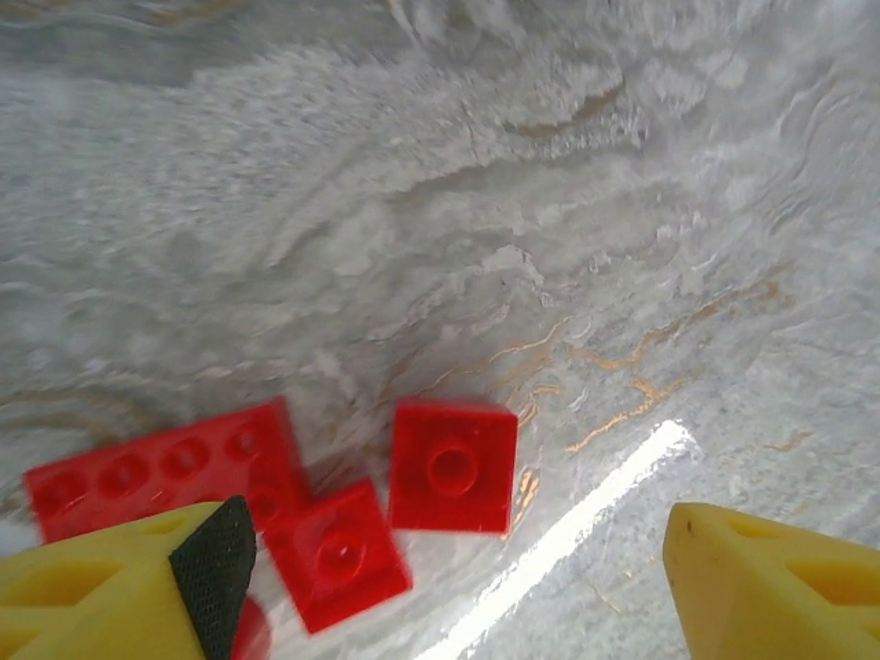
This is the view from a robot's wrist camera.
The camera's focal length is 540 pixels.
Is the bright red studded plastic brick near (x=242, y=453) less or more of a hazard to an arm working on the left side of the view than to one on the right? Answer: More
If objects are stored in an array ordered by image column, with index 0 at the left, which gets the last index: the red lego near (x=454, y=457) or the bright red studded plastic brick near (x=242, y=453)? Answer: The red lego
